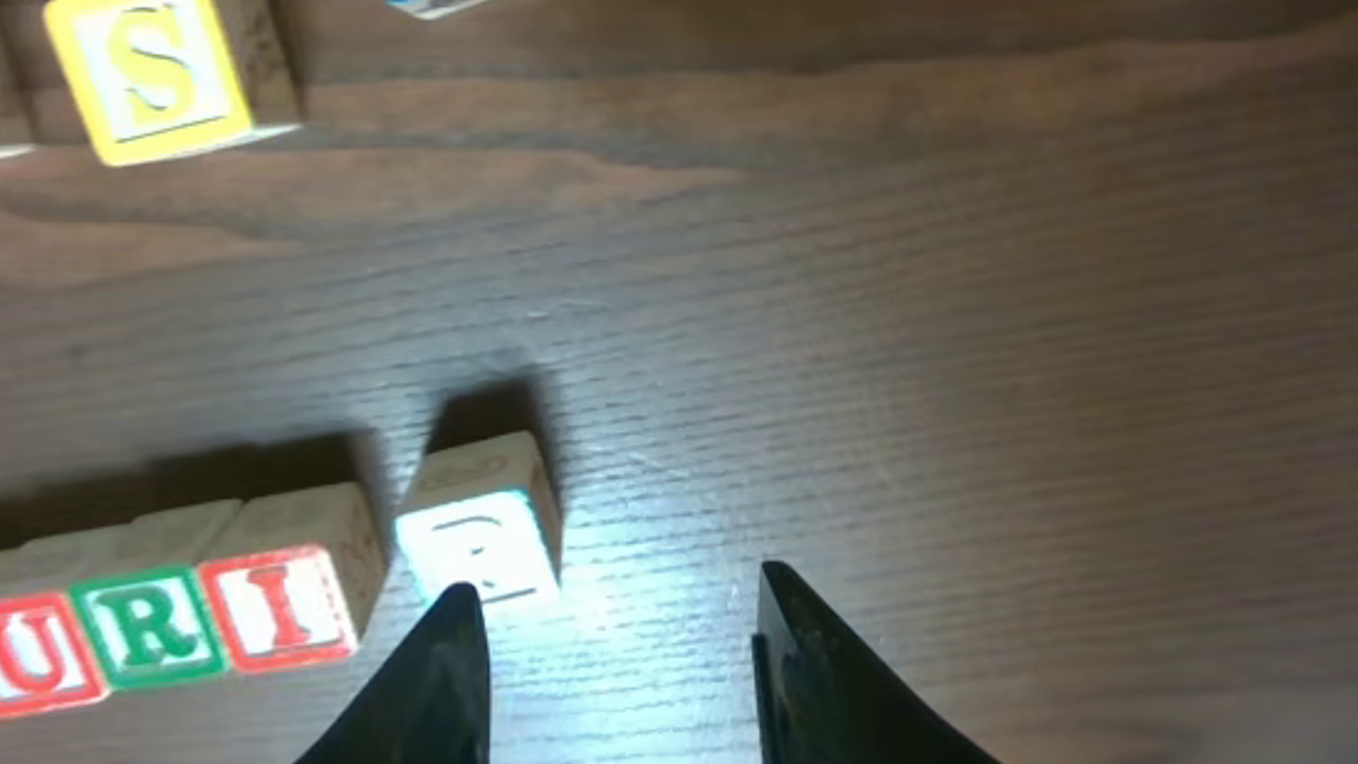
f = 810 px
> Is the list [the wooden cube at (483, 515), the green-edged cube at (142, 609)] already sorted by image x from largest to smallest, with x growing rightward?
Yes.
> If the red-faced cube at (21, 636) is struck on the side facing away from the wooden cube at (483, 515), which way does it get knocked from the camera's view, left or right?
Right.
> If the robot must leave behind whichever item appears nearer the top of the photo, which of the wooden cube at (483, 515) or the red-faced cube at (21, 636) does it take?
The red-faced cube.
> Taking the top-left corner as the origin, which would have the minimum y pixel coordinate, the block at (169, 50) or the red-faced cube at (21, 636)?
The block.
